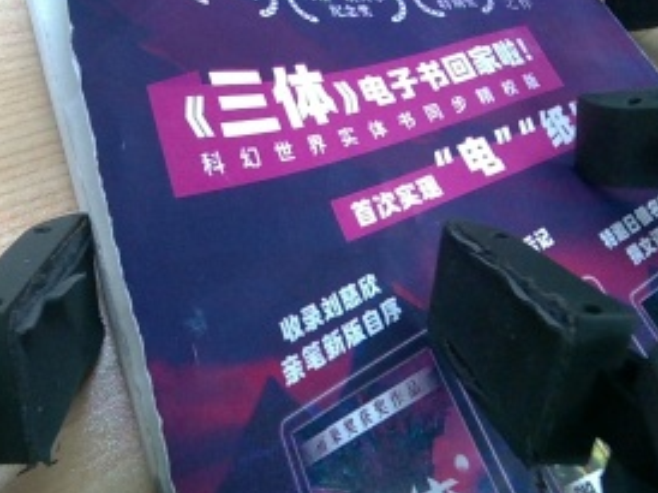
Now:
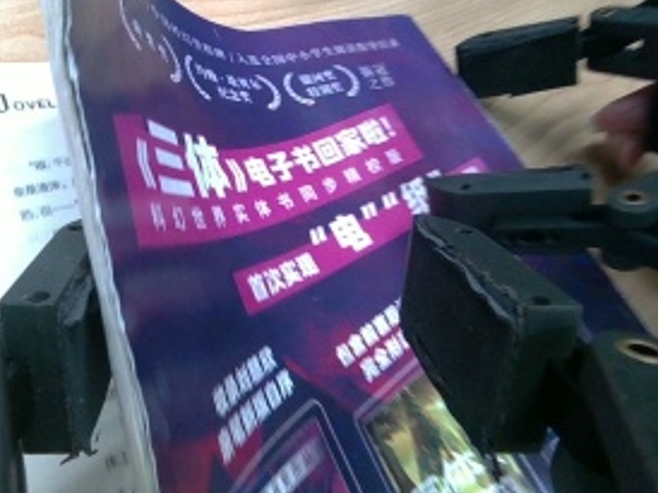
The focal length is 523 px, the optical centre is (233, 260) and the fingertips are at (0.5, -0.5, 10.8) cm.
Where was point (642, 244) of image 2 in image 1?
out of view
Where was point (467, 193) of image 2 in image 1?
[636, 108]
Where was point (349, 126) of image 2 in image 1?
[483, 44]
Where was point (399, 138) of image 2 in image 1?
[537, 63]
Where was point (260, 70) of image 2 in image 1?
out of view
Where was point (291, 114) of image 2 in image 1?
[419, 26]
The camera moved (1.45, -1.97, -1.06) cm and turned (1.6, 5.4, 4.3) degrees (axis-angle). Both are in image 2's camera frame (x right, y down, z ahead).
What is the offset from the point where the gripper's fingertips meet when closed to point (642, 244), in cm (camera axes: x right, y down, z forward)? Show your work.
In image 1: out of view, so can't triangulate
Depth by eye ≈ 12.0 cm
Right of the camera = (x - centre x) · depth / focal length = (642 - 233) · 12.0 / 523 = 9.4 cm
Down from the camera = (y - centre y) · depth / focal length = (244 - 260) · 12.0 / 523 = -0.4 cm
From the fingertips = (right, down, depth) - fingertips = (9.4, -0.4, 12.0) - (0.5, -0.5, 10.8) = (8.9, 0.1, 1.2) cm
Is that point where the fingertips would close? no
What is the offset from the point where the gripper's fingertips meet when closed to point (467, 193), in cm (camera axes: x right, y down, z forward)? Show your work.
In image 1: (636, 108)
Lens distortion: small
With the camera's turn undone = (636, 108) rotated by (-1.6, -5.4, -4.3) degrees = (549, 107)
Parallax in y = 107 - 193 = -86 px
Pixels from centre = 107 - 260 = -153 px
Depth = (focal length · move down - pixels from centre · move ahead) / parallax = (523 · (-1.97) - (-153) · (-1.06)) / (-86) = (-1030.31 - 162.18) / (-86) = -1192.49 / (-86) = 13.9 cm
Right of the camera = (x - centre x) · depth / focal length = (467 - 233) · 13.9 / 523 = 6.2 cm
Down from the camera = (y - centre y) · depth / focal length = (193 - 260) · 13.9 / 523 = -1.8 cm
From the fingertips = (right, down, depth) - fingertips = (6.2, -1.8, 13.9) - (0.5, -0.5, 10.8) = (5.7, -1.3, 3.1) cm
Is that point where the fingertips would close? no
